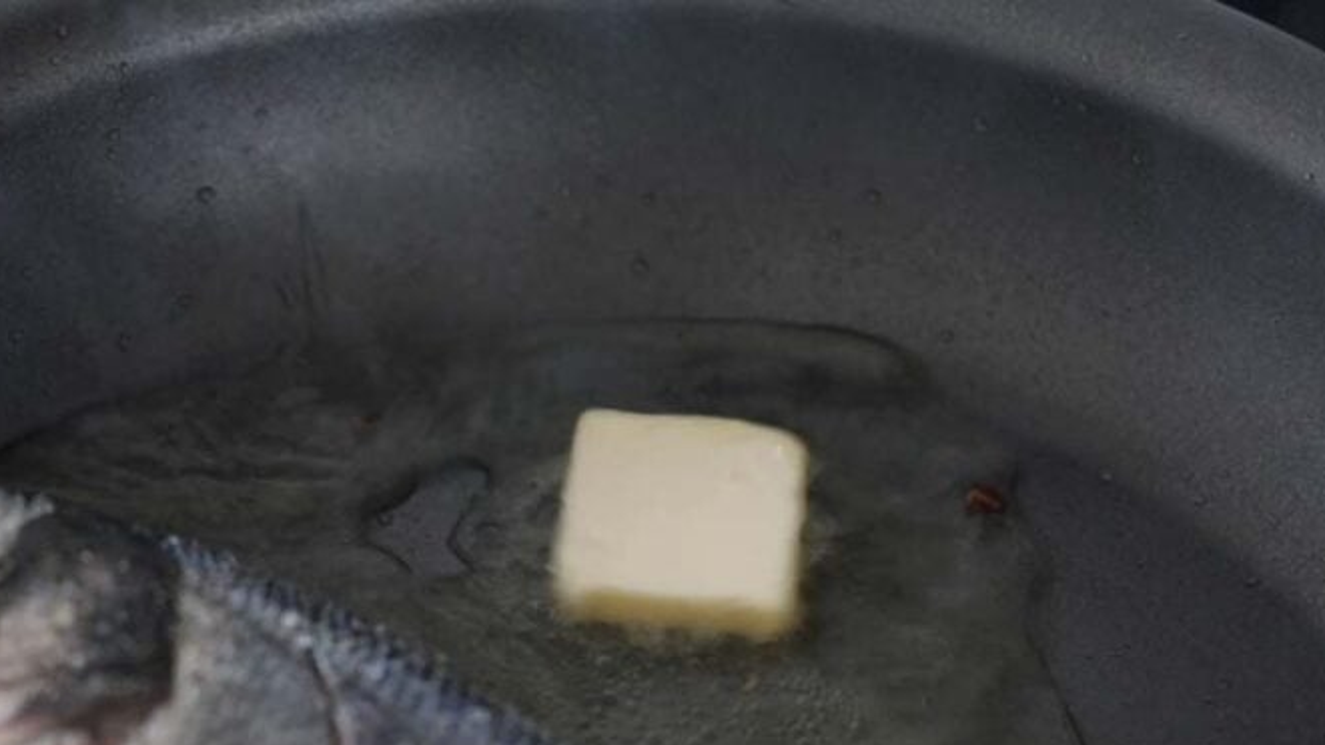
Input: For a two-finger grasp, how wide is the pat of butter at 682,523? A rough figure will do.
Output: 3 cm
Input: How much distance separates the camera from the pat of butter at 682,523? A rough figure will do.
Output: 40 cm
